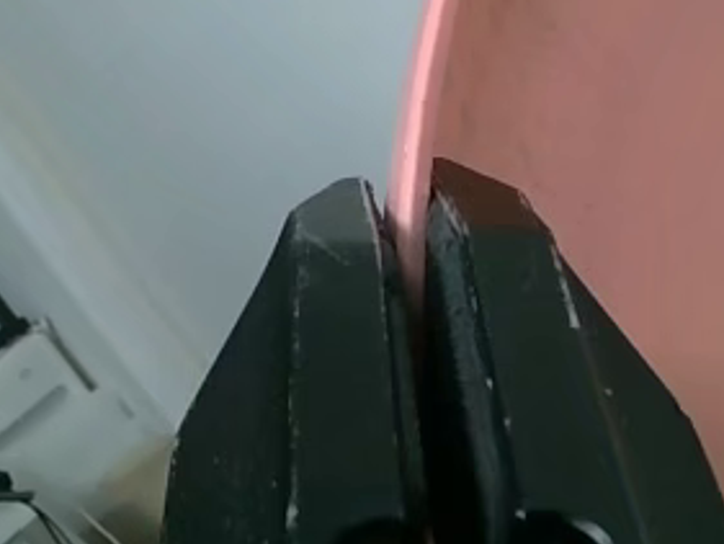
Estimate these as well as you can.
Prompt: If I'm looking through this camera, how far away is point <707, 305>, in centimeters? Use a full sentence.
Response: From the lens, point <707, 305> is about 12.9 centimeters away.

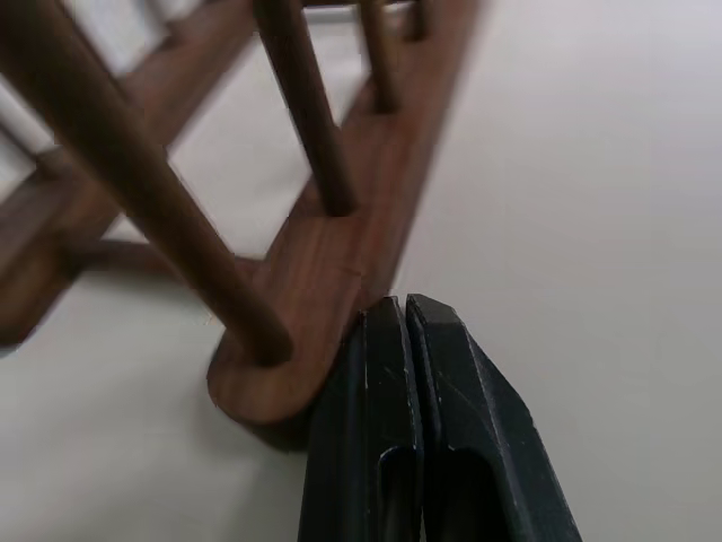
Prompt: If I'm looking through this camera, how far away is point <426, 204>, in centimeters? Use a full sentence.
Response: From the lens, point <426, 204> is about 12.3 centimeters away.

